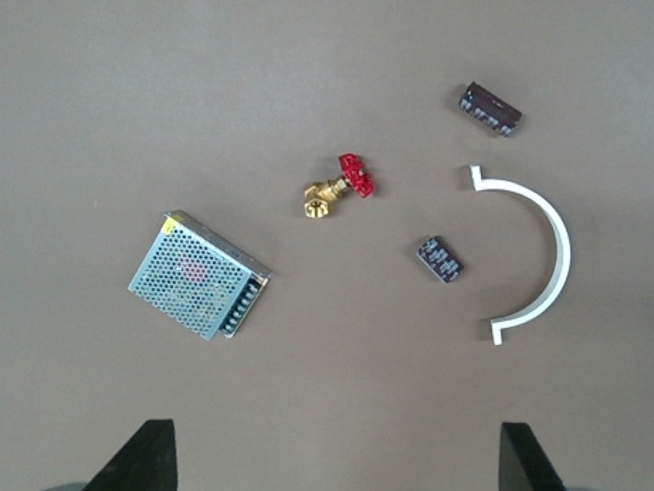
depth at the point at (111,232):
66.4 centimetres.
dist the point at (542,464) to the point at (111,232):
62.4 centimetres.
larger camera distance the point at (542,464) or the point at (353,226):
The point at (353,226).
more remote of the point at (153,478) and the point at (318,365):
The point at (318,365).
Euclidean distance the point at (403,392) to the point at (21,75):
56.6 centimetres.
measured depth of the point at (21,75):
64.3 centimetres.
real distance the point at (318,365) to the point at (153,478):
52.4 centimetres.
